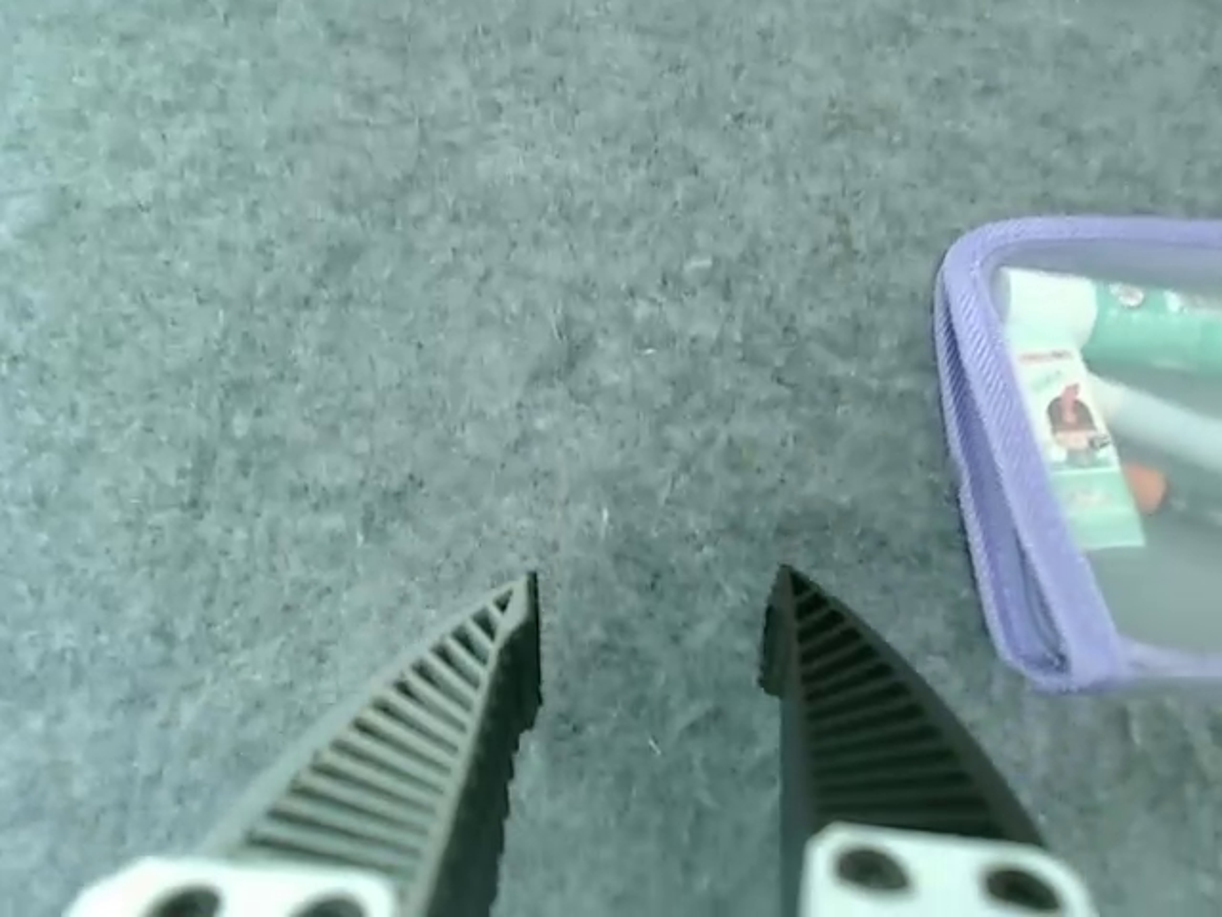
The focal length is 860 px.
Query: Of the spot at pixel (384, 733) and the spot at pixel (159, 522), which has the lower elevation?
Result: The spot at pixel (159, 522).
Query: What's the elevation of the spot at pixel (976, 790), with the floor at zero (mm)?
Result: 96 mm.
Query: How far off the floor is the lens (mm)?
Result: 185 mm.
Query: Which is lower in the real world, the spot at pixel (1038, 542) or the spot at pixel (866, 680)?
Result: The spot at pixel (1038, 542).
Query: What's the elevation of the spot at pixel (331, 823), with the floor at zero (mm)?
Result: 94 mm.
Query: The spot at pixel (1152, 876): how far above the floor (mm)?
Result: 0 mm.
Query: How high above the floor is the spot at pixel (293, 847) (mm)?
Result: 96 mm.
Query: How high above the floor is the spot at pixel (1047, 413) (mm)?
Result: 18 mm.
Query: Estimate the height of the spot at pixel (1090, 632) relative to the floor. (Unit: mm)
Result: 32 mm.
